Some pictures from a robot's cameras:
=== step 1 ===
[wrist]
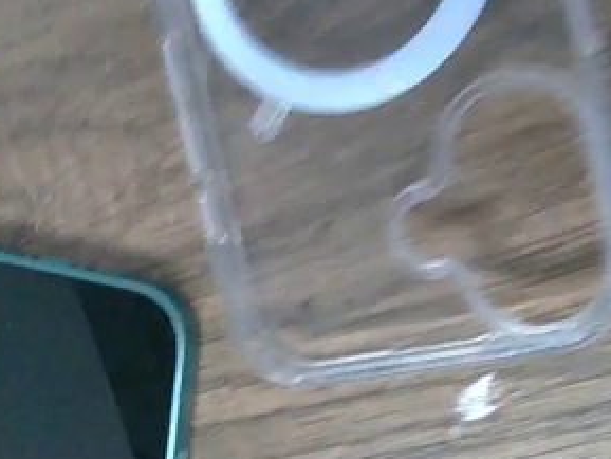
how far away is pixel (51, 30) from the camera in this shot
17.9 cm
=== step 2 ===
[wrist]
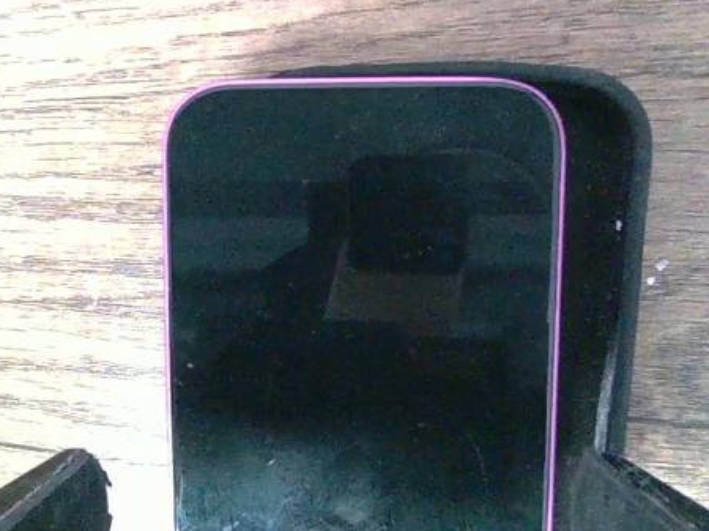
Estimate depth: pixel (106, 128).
13.5 cm
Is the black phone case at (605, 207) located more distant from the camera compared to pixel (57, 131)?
no
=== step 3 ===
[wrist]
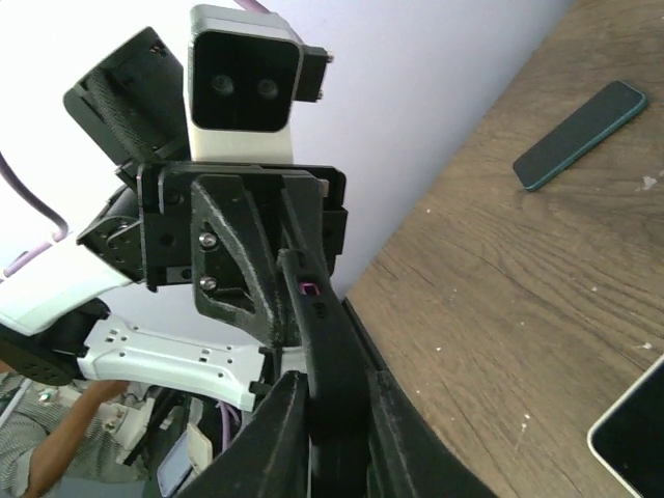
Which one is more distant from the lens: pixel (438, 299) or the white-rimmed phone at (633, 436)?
pixel (438, 299)
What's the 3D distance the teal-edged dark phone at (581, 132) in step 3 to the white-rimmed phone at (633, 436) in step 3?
33.8 cm
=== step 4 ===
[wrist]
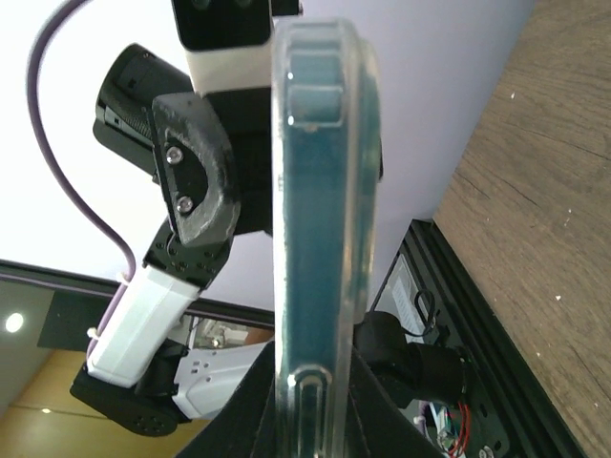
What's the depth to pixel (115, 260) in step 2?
13.8 cm
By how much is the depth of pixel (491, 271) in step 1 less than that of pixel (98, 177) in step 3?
49.8 cm
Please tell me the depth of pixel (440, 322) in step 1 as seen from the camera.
15.3 cm
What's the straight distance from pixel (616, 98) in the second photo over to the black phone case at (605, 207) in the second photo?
1.8 cm
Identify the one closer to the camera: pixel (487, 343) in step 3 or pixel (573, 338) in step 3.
pixel (573, 338) in step 3
